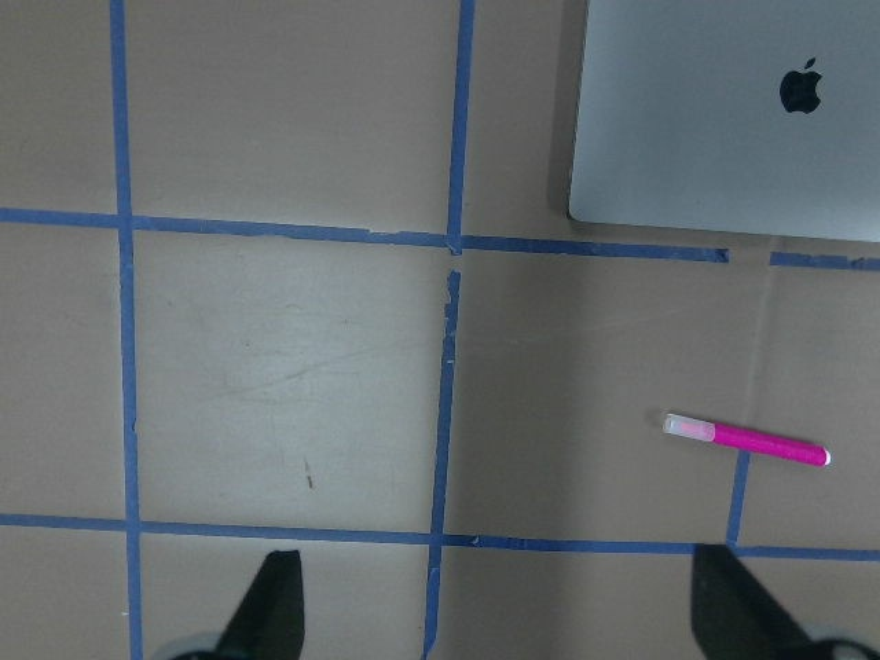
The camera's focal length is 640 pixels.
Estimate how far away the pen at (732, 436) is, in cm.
50.2
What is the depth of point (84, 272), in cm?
45.9
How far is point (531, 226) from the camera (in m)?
0.461
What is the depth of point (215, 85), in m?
0.438
